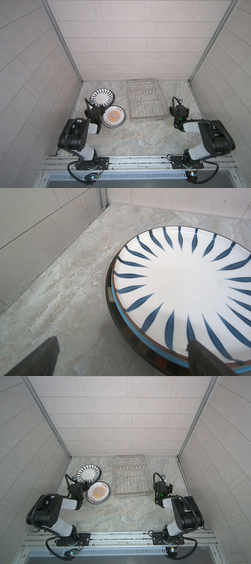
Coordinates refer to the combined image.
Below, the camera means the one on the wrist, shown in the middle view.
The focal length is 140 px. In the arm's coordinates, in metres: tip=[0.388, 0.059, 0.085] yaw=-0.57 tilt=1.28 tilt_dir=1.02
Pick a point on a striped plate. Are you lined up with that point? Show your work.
Striped plate: pixel (194, 283)
Going straight down, the gripper lands at: (125, 372)
Offset right in the picture ≈ 0.096 m
Offset up in the picture ≈ 0.083 m
Picture right, in the arm's axes = (cos(yaw), sin(yaw)) = (cos(-0.57), sin(-0.57)) = (0.842, -0.540)
Picture up, in the arm's axes = (-sin(yaw), cos(yaw)) = (0.540, 0.842)
Move = offset right × picture right + offset up × picture up = 0.096 × (0.842, -0.540) + 0.083 × (0.540, 0.842) = (0.126, 0.018) m
Goal = tip + move = (0.388, 0.059) + (0.126, 0.018) = (0.514, 0.077) m
Distance to move = √(0.126² + 0.018²) = 0.127 m
Lined up (within 0.02 m)? 0.127 ≥ 0.02, so no
